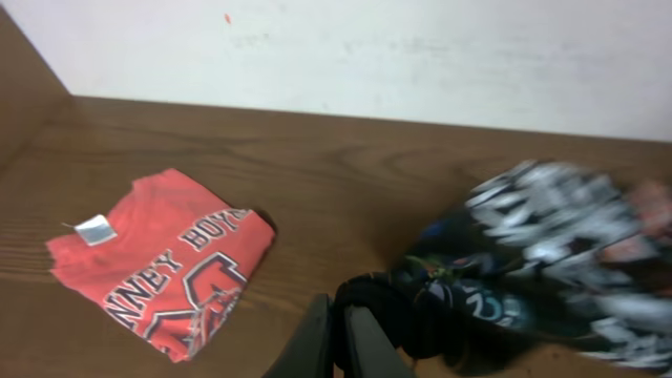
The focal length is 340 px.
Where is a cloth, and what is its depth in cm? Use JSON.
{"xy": [164, 276], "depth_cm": 39.6}
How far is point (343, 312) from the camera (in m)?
0.085
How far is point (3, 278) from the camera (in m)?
0.436
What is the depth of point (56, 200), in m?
0.510
